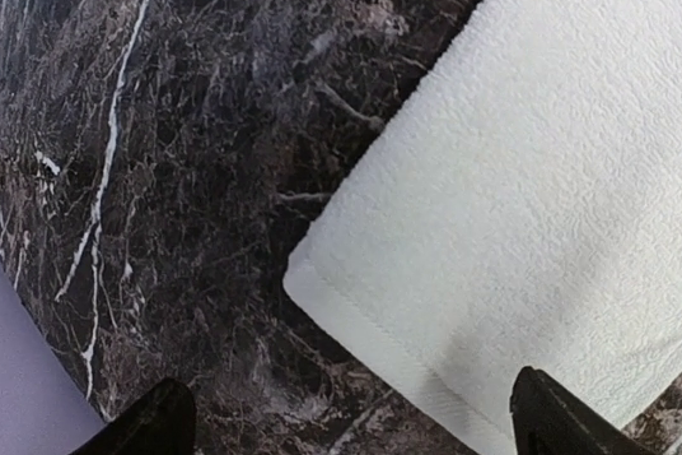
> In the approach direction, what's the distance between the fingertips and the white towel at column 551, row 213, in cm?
4.3 cm
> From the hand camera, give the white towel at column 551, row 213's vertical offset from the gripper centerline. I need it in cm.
up: 2.7 cm
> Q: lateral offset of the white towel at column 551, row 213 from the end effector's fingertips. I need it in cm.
right: 5.9 cm
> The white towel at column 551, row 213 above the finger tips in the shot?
yes
